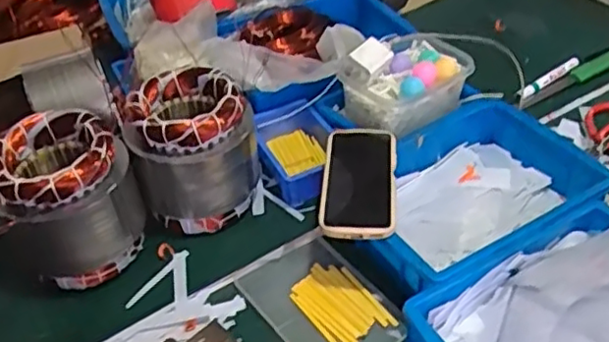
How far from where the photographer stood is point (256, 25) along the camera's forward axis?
102.0 cm

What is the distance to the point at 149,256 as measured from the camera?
0.791 meters

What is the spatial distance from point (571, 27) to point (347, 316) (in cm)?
72.1

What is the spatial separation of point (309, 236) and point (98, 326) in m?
0.266

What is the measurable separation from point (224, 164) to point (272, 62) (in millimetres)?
182

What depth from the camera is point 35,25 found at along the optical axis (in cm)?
117.2

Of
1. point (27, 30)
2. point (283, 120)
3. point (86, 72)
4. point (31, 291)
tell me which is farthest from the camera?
point (27, 30)

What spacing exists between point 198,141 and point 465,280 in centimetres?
32.4

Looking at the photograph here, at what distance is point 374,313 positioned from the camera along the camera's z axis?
2.370 feet

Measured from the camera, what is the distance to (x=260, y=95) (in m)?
0.892

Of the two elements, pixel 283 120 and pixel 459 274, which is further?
pixel 283 120

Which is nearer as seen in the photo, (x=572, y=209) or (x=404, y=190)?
(x=572, y=209)

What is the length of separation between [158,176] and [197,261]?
0.114m

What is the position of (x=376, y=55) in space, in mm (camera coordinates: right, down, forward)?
(94, -150, 848)

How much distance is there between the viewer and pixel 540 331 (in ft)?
2.017

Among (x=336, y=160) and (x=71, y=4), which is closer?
(x=336, y=160)

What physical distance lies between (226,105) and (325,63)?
0.197m

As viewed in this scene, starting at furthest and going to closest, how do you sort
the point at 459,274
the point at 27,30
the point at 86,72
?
the point at 27,30, the point at 86,72, the point at 459,274

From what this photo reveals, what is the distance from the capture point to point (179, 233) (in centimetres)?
81.5

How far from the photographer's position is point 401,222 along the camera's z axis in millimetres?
782

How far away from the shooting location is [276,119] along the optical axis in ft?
3.034

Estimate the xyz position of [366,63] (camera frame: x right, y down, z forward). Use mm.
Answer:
(80, -138, 840)

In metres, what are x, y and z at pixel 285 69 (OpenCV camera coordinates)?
(-0.026, -0.136, 0.871)
